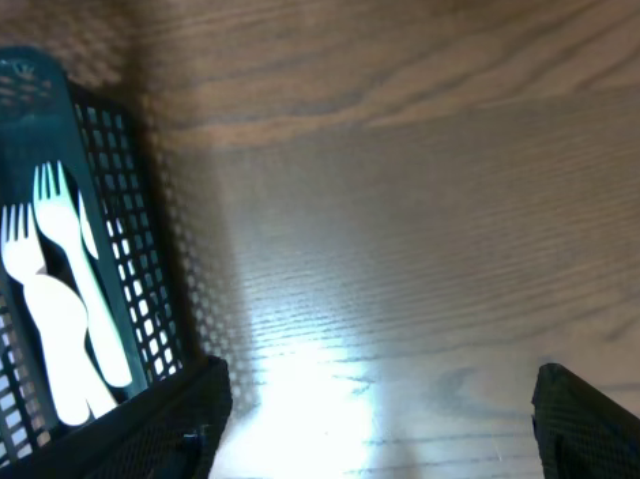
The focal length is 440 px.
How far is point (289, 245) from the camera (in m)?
0.31
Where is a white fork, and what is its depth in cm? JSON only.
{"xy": [53, 208], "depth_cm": 28.4}
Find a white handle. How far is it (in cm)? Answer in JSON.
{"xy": [102, 328], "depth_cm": 29.8}
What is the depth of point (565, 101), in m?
0.29
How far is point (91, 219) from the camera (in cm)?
21.4
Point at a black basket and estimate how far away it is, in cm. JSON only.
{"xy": [26, 120], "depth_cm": 28.3}
